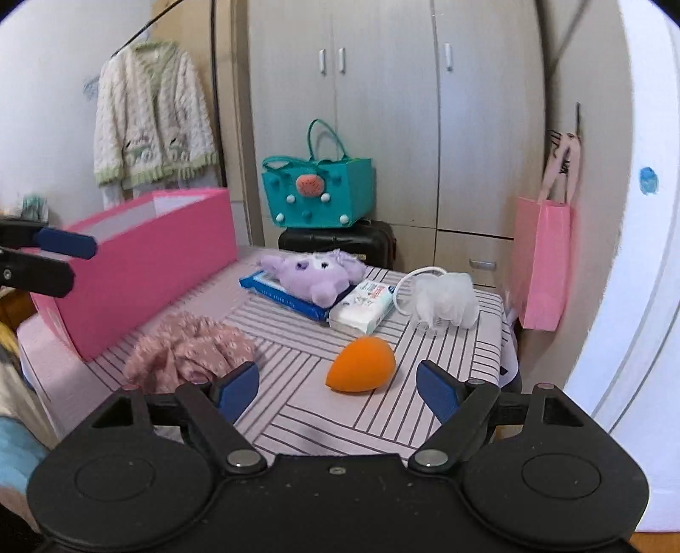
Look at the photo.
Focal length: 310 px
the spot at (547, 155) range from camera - 775mm
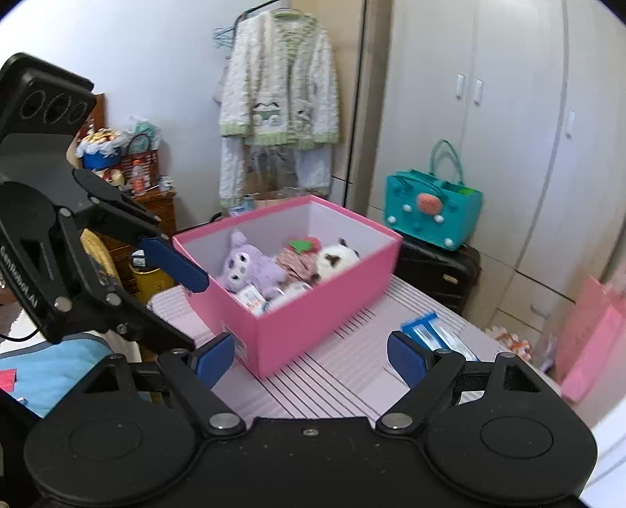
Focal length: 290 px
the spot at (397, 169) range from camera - 1115mm
